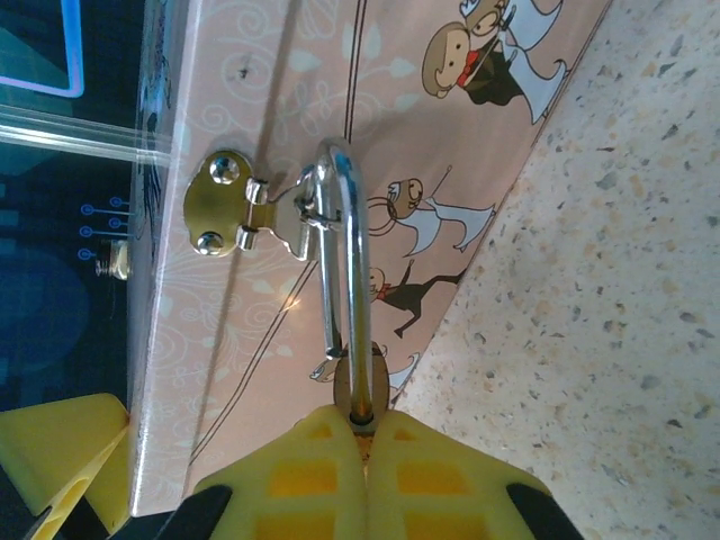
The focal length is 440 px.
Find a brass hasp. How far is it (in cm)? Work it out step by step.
Location: (231, 208)
Edge pixels: (183, 201), (301, 206)
Apparent span = √((301 - 183)² + (206 - 201)²) = 118 px
True span ≈ 2.3 cm
Depth = focal length × true span / apparent span = 440 × 2.3 / 118 = 8.6 cm
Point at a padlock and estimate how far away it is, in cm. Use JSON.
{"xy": [362, 388], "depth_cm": 8.6}
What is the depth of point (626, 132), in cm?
9.4
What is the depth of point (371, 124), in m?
0.093
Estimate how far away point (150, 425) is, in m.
0.117
